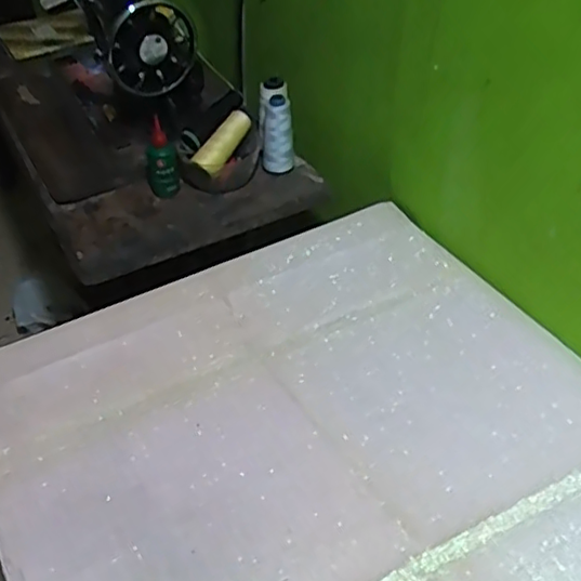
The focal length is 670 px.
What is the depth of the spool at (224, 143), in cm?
97.8
